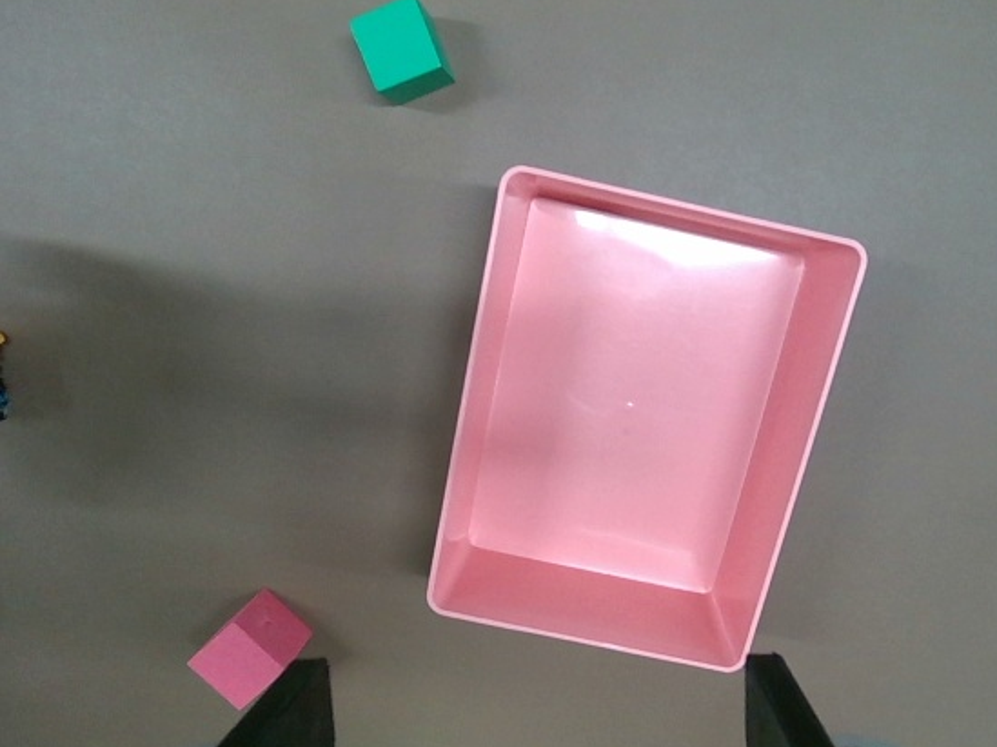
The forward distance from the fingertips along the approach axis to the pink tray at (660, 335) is 40.7 cm.
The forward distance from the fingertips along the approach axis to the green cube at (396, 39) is 33.7 cm.
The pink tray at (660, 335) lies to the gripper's right.
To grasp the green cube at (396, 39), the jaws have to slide left.
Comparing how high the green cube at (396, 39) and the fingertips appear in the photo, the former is higher.
